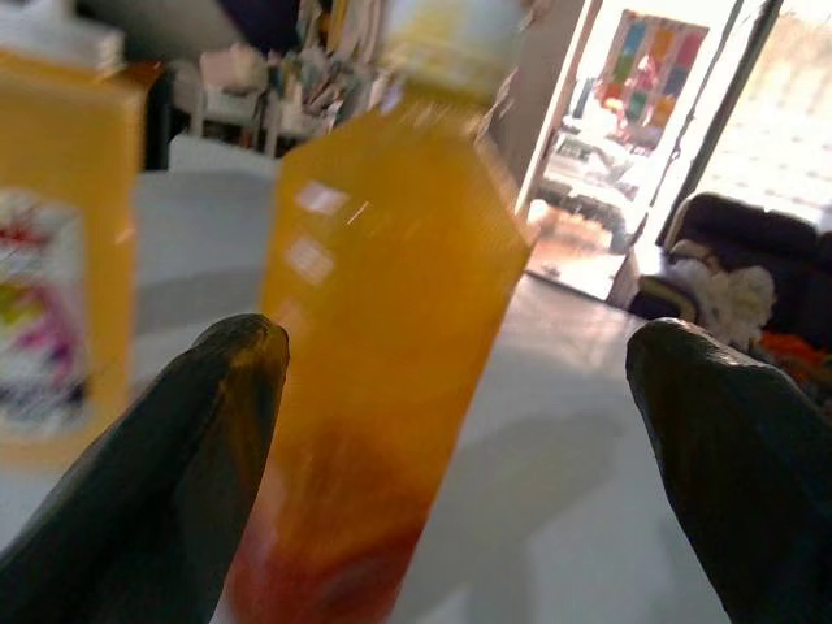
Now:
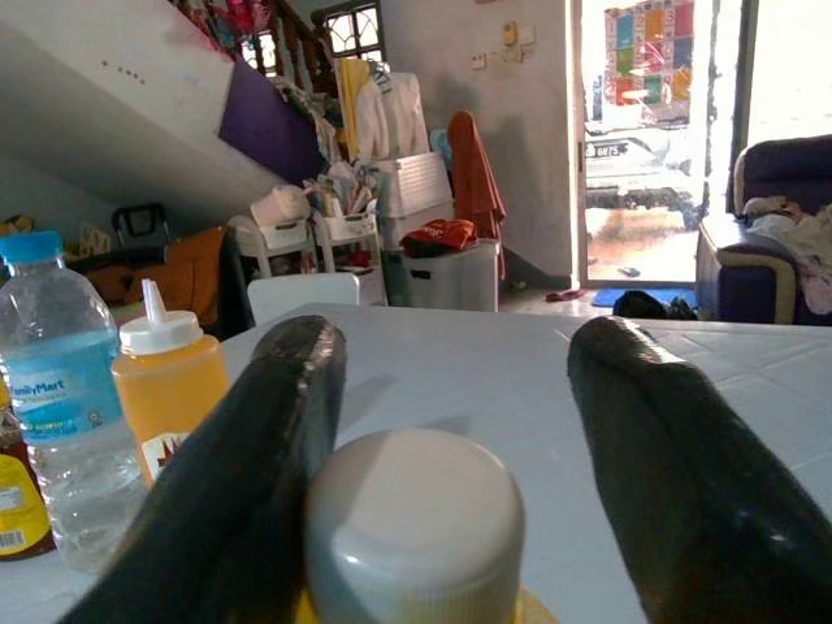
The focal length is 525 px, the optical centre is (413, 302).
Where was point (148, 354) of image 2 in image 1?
[17, 48]
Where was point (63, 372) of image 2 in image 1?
out of view
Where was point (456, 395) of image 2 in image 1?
hidden
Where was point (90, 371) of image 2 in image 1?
out of view
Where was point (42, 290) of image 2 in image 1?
out of view
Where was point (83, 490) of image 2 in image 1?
out of view
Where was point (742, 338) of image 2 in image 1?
hidden
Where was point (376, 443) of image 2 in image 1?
moved
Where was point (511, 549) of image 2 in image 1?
on the gripper
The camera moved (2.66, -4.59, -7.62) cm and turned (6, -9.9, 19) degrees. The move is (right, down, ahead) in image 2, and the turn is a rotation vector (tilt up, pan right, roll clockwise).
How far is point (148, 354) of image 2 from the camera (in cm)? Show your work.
Match in image 1: (17, 48)
Lens distortion: small
Corrected for the turn = (17, 48) rotated by (-6, 9.9, -19) degrees = (110, 243)
Shift in y = 243 - 354 = -111 px
Pixels from centre = 243 - 302 = -59 px
Depth = (focal length · move down - pixels from centre · move ahead) / shift = (525 · (-4.59) - (-59) · (-7.62)) / (-111) = (-2409.75 - 449.58) / (-111) = -2859.33 / (-111) = 25.8 cm
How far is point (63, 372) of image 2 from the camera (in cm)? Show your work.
Match in image 1: out of view, so can't triangulate
Depth by eye ≈ 30.8 cm
